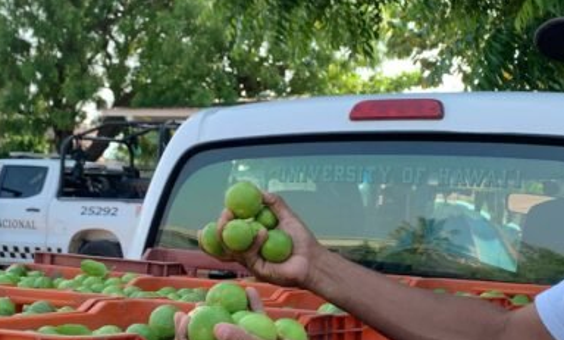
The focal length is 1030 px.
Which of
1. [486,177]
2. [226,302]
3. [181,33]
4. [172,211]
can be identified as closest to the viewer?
[226,302]

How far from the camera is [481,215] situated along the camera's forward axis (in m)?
3.80

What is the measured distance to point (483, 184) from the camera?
3753 millimetres

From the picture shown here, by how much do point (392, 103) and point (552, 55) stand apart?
5.20 feet

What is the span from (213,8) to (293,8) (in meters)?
0.71

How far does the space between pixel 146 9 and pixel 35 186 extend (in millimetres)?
8738

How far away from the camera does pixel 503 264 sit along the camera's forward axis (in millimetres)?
3818

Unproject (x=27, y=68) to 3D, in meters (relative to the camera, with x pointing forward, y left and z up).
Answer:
(24.17, 5.83, 2.31)

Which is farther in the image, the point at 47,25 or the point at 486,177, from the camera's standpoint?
the point at 47,25

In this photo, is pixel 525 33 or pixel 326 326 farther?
pixel 525 33

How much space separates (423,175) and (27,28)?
22081 millimetres

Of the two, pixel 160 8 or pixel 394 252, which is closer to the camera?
pixel 394 252

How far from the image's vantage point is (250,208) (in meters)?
2.90

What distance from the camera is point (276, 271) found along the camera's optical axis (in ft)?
9.35

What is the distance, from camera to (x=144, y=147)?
21242 mm

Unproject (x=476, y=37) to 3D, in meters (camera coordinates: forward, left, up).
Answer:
(8.49, -1.61, 1.09)

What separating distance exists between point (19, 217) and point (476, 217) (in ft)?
48.1

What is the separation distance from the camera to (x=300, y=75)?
2687 cm

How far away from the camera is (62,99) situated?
2520cm

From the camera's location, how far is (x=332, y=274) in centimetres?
277

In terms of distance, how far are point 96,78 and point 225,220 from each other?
22957 millimetres

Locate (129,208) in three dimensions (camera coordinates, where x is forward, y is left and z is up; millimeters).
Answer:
(16239, 2367, -602)

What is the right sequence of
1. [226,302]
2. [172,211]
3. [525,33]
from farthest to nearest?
[525,33]
[172,211]
[226,302]
